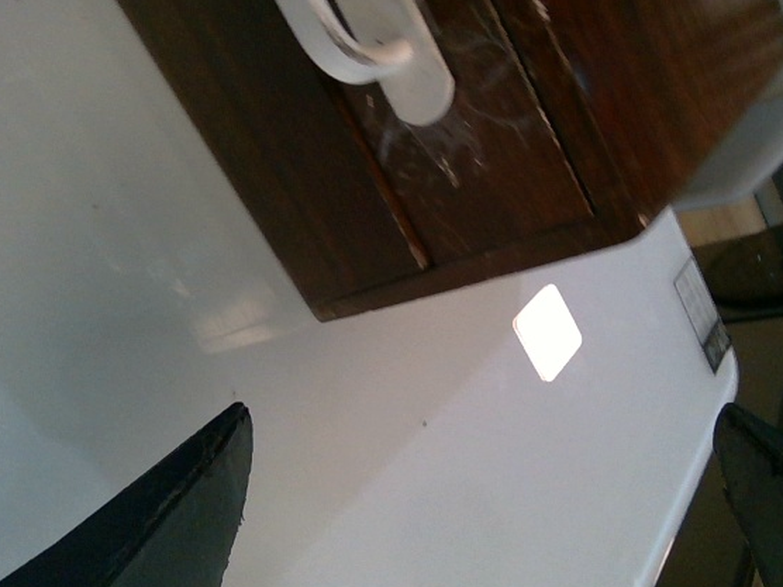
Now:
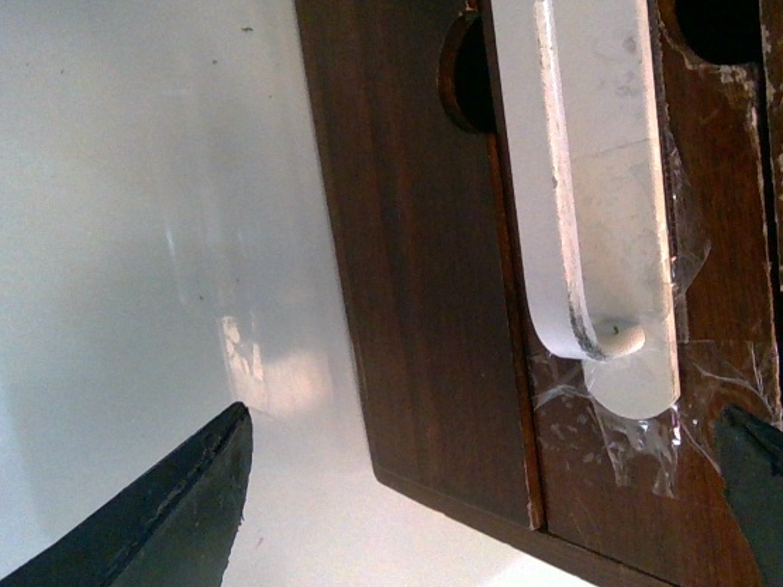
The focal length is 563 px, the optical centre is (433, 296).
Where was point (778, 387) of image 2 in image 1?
[501, 28]
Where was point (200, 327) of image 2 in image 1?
[104, 232]
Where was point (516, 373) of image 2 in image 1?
[355, 143]
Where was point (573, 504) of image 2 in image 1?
[439, 228]
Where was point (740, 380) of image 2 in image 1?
[479, 39]
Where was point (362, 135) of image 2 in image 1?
[170, 13]
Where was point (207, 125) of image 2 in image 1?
[33, 56]
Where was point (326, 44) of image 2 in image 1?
out of view
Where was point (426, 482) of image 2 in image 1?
[347, 292]
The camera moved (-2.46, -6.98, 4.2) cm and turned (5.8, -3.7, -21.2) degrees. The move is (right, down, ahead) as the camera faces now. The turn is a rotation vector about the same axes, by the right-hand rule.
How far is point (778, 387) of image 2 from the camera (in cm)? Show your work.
Match in image 1: (501, 28)
Lens distortion: small
With the camera's turn undone = (501, 28) rotated by (-5.8, 3.7, 21.2) degrees = (614, 138)
Shift in y = 138 - 387 = -249 px
Pixels from centre = 138 - 296 = -158 px
Depth = (focal length * move down - pixels from centre * move ahead) / shift = (563 * (-6.98) - (-158) * 4.2) / (-249) = (-3929.74 - (-663.6)) / (-249) = -3266.14 / (-249) = 13.1 cm
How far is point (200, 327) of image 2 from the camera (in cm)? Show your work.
Match in image 1: (104, 232)
Lens distortion: small
With the camera's turn undone = (104, 232) rotated by (-5.8, 3.7, 21.2) degrees = (188, 187)
Shift in y = 187 - 327 = -140 px
Pixels from centre = 187 - 296 = -109 px
Depth = (focal length * move down - pixels from centre * move ahead) / shift = (563 * (-6.98) - (-109) * 4.2) / (-140) = (-3929.74 - (-457.8)) / (-140) = -3471.94 / (-140) = 24.8 cm
